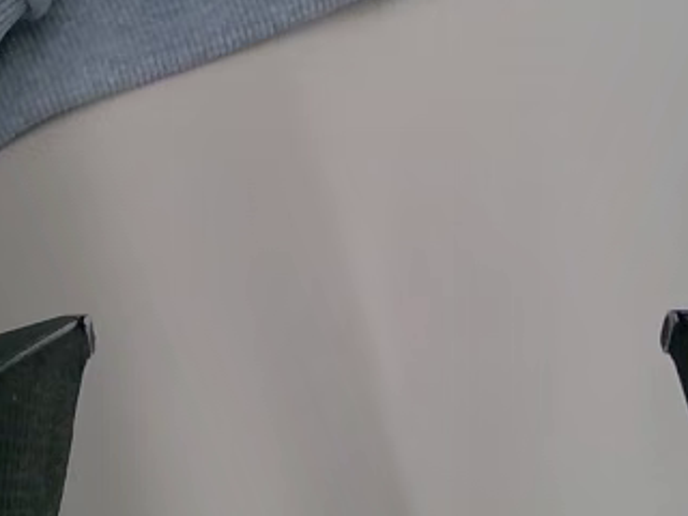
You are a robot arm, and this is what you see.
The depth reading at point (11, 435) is 7.4 centimetres.
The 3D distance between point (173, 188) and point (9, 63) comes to 3.9 centimetres.
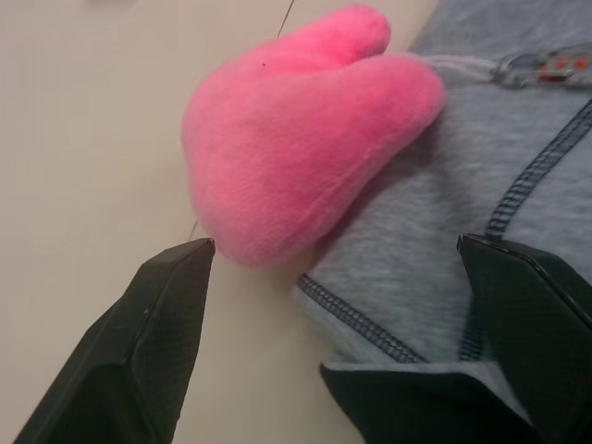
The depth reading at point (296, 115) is 10.7 centimetres.
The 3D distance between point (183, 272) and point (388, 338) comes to 6.3 centimetres.
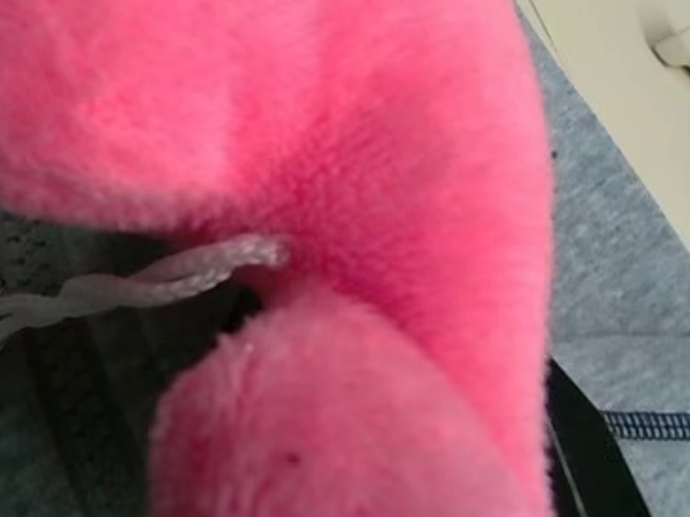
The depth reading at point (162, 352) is 9.5 centimetres.
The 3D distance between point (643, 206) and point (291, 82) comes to 17.0 centimetres.
